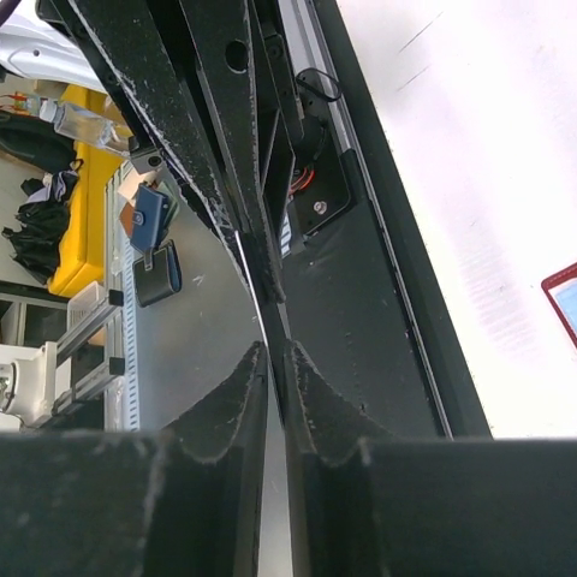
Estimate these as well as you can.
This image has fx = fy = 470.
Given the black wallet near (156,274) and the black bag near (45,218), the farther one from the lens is the black bag.
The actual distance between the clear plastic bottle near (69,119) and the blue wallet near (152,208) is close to 24 cm.
